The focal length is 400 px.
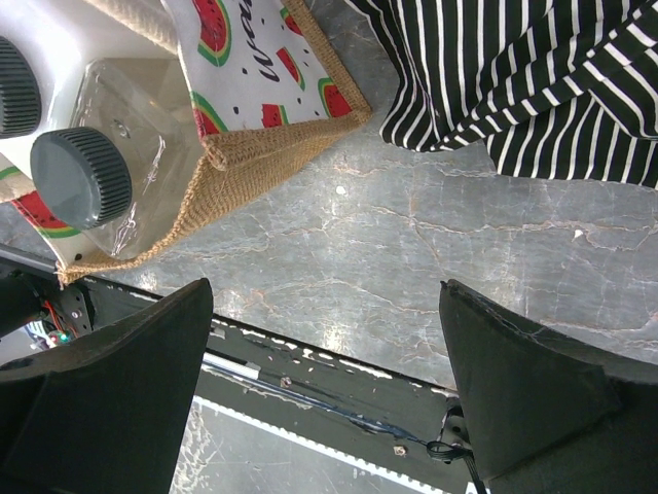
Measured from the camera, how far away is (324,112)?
0.774ft

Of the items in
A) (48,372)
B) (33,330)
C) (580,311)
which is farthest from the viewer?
(33,330)

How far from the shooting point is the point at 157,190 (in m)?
0.15

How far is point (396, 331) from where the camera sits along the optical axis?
32.8 centimetres

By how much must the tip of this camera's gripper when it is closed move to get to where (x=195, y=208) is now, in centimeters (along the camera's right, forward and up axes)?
(-5.2, 1.4, 3.3)

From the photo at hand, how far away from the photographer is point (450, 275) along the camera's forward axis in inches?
11.44

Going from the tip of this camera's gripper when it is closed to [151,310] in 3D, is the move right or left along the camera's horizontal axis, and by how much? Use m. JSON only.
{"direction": "left", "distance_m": 0.048}

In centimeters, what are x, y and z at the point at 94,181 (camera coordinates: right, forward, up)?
(-7.8, 13.3, 2.2)

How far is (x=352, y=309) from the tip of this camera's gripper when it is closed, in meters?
0.19

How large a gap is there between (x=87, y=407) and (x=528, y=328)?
96 mm

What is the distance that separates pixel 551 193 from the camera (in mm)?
245

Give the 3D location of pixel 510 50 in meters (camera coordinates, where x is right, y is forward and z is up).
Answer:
(0.089, 0.195, 0.097)

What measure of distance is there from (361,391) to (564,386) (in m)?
0.31

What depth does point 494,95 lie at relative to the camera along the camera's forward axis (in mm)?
201

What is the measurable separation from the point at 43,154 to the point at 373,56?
19.4 cm

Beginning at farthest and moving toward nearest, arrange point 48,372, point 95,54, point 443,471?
point 443,471 > point 95,54 > point 48,372

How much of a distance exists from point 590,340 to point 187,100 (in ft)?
0.94

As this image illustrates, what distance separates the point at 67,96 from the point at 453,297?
0.507 ft

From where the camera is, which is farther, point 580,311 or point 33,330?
point 33,330

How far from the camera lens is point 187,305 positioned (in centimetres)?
12.4

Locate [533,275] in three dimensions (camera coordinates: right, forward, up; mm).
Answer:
(137, 268, -18)

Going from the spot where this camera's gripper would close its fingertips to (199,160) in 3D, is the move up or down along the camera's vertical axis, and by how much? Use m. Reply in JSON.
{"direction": "up", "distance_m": 0.049}

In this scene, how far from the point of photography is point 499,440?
99 millimetres

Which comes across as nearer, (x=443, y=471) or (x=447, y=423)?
(x=447, y=423)

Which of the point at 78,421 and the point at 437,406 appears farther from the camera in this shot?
the point at 437,406

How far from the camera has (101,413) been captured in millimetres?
77

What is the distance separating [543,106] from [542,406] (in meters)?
0.16
